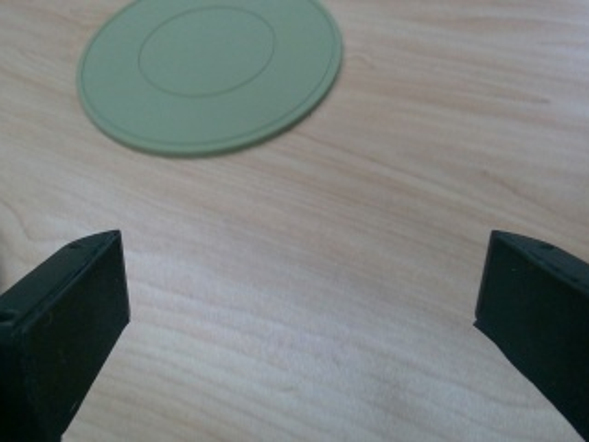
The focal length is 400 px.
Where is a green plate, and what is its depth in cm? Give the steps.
Location: (207, 72)
Edge pixels: (78, 78), (334, 78)
Size in the image = 334 - 78 = 256 px
Physical size ≈ 15.6 cm
Depth = focal length × physical size / size in the image = 400 × 15.6 / 256 = 24.4 cm
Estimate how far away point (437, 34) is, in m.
0.239
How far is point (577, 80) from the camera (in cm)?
21.3
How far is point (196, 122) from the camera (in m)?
0.217
